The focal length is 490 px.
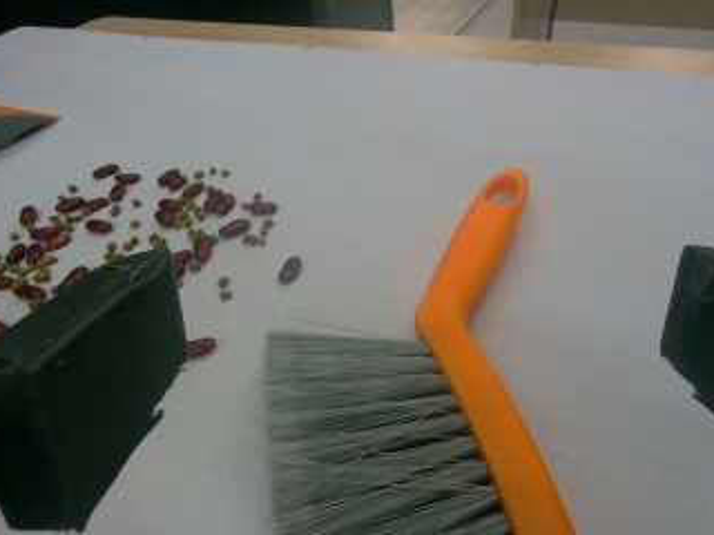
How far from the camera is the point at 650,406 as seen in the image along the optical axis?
0.159m

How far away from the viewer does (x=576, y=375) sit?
6.74 inches

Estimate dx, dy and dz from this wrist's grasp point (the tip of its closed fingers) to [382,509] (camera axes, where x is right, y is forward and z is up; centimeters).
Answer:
(-0.9, 1.3, -5.6)

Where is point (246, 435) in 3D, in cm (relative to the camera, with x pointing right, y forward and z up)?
(-3.9, 17.4, -6.0)

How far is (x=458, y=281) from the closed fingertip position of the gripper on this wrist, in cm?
8.5

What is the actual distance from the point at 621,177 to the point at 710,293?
0.204 m

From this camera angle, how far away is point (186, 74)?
43.4 centimetres

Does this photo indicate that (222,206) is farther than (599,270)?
Yes

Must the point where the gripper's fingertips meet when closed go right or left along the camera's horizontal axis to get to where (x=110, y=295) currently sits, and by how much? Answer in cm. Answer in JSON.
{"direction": "left", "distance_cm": 5.1}

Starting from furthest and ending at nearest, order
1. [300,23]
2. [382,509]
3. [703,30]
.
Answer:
[300,23], [703,30], [382,509]

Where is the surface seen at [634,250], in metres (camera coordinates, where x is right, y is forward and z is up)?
(0.125, 0.211, 0.008)

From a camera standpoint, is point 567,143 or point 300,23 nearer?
point 567,143

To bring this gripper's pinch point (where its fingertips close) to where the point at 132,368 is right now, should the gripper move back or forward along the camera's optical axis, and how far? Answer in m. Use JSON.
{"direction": "back", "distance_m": 0.039}

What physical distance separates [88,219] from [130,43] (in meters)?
0.313

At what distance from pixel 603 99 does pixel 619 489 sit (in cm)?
26.2

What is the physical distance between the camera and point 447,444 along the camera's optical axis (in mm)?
140

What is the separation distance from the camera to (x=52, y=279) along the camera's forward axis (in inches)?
9.89

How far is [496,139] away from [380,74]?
5.31 inches

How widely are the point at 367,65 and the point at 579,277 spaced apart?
0.903 feet

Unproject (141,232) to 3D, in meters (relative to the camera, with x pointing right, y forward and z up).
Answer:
(-0.117, 0.271, 0.019)

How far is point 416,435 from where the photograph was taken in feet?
0.467

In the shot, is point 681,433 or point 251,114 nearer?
point 681,433

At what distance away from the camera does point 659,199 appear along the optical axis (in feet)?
0.766

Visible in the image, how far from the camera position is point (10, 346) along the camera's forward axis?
59mm

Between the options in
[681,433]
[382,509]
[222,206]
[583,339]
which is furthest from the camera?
[222,206]

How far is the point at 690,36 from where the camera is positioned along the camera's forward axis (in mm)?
1183

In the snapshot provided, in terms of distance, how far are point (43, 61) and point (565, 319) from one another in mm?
554
